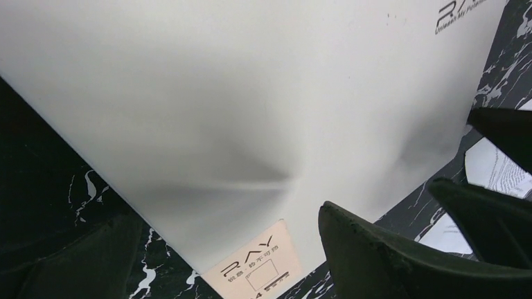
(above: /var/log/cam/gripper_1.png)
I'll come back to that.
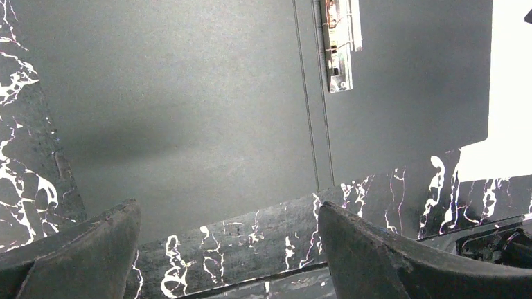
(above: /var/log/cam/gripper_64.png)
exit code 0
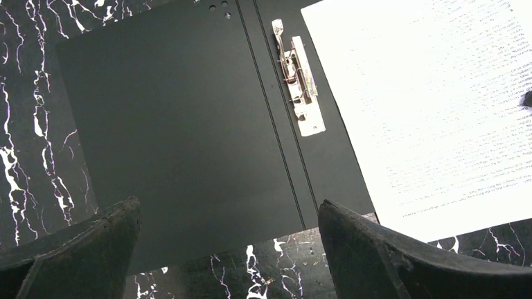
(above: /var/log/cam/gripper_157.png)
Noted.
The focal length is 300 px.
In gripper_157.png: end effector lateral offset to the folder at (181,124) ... Left 59 mm.
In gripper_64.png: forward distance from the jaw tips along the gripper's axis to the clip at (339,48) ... 207 mm.
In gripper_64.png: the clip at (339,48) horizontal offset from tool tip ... Right 110 mm.
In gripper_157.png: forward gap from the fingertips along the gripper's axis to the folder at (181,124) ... 187 mm.
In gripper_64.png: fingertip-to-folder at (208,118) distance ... 151 mm.
